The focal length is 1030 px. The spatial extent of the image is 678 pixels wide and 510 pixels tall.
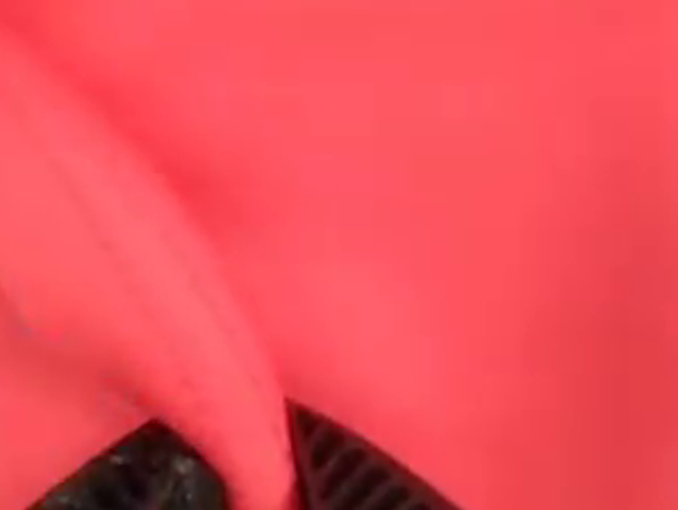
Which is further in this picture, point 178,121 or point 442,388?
point 442,388

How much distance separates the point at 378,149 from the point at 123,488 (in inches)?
2.18

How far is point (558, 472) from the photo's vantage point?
0.158 meters

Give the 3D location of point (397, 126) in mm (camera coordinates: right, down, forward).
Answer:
(8, -17, 137)

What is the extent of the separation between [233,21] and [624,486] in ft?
0.300

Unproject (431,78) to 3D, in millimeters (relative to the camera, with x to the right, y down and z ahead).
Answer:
(12, -23, 136)

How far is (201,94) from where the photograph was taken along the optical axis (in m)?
0.129

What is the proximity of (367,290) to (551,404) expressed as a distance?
1.37 inches

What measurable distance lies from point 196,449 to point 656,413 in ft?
0.244

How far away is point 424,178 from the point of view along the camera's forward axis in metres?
0.140

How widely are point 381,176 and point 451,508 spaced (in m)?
0.049

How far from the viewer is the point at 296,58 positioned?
0.131 metres

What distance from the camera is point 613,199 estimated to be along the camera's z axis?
148mm

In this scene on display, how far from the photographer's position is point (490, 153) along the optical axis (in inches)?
5.57

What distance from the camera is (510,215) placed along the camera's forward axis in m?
0.145

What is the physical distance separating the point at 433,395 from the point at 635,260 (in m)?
0.035

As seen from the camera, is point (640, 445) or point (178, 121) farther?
point (640, 445)

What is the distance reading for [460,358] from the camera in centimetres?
15.0

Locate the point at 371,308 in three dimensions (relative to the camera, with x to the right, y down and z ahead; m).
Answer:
(0.005, 0.007, 0.144)

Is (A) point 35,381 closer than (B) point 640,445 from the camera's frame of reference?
Yes

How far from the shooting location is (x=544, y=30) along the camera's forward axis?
13.8cm
